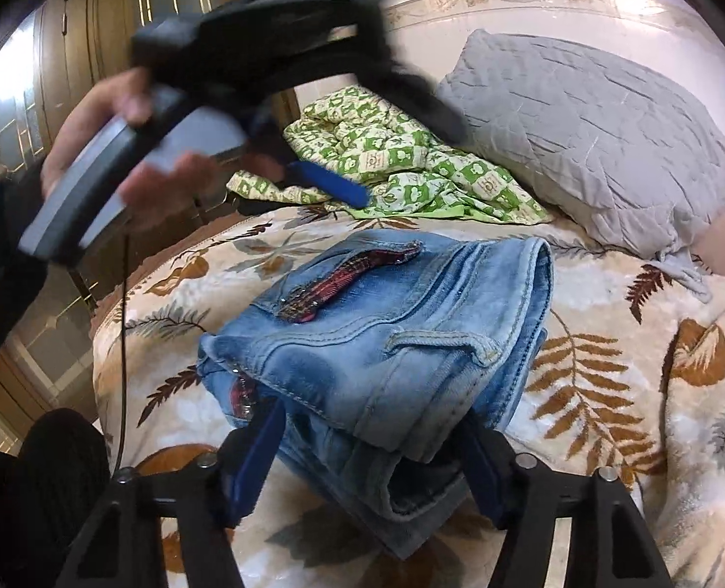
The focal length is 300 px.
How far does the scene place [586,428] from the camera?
14.8 centimetres

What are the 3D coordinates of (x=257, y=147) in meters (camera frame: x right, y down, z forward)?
(-0.063, -0.090, 0.160)

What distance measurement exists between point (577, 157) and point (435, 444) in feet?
1.323

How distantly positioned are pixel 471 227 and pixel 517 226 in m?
0.072

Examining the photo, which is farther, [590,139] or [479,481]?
[590,139]

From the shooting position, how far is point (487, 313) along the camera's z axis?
150 millimetres

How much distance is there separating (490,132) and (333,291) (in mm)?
398

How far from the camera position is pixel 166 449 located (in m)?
0.188

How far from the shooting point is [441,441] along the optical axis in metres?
0.094

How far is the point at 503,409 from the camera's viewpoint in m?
0.137

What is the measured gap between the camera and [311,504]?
14.6cm

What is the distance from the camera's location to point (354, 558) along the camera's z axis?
0.115 metres

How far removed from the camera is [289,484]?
0.159 m

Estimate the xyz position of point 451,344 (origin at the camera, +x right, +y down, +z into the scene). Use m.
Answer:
(0.035, 0.019, 0.114)

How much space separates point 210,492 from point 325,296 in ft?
0.486

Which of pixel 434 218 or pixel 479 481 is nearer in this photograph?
pixel 479 481

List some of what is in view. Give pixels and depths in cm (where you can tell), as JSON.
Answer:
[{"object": "bed", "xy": [604, 391], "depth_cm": 16.6}, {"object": "folded pants", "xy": [383, 337]}]

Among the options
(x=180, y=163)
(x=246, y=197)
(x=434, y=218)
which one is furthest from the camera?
(x=246, y=197)
